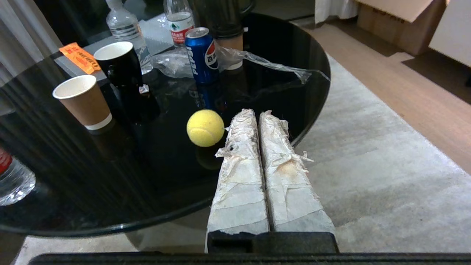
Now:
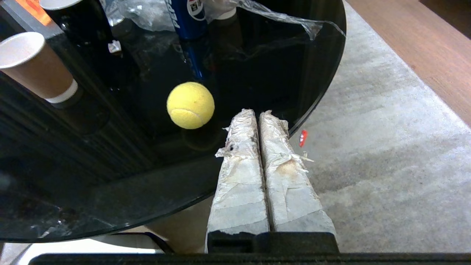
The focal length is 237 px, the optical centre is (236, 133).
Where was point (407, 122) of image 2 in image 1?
[401, 163]
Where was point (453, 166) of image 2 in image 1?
[451, 204]
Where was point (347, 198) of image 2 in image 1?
[349, 234]
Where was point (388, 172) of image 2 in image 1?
[388, 208]
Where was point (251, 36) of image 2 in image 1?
[254, 82]
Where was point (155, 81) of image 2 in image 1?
[175, 114]
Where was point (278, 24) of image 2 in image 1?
[276, 72]
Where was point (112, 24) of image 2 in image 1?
[142, 73]
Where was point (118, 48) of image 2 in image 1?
[147, 90]
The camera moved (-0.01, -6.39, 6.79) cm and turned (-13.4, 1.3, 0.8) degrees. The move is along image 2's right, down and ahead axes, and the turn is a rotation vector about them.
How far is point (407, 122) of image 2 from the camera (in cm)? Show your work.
Same point in image 1: (401, 163)
Lens distortion: small
Corrected for the turn = (401, 163) rotated by (13.4, -1.3, -0.8) degrees = (393, 105)
Disparity in y = 105 - 122 = -17 px
Pixels from centre = 105 - 133 = -28 px
Depth = (focal length · move down - pixels from centre · move ahead) / disparity = (237 · (-6.39) - (-28) · 6.79) / (-17) = (-1514.43 - (-190.12)) / (-17) = -1324.31 / (-17) = 77.9 cm
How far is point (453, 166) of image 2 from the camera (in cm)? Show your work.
Same point in image 1: (451, 204)
Lens distortion: small
Corrected for the turn = (451, 204) rotated by (13.4, -1.3, -0.8) degrees = (434, 143)
Disparity in y = 143 - 166 = -23 px
Pixels from centre = 143 - 133 = 10 px
Depth = (focal length · move down - pixels from centre · move ahead) / disparity = (237 · (-6.39) - 10 · 6.79) / (-23) = (-1514.43 - 67.9) / (-23) = -1582.33 / (-23) = 68.8 cm
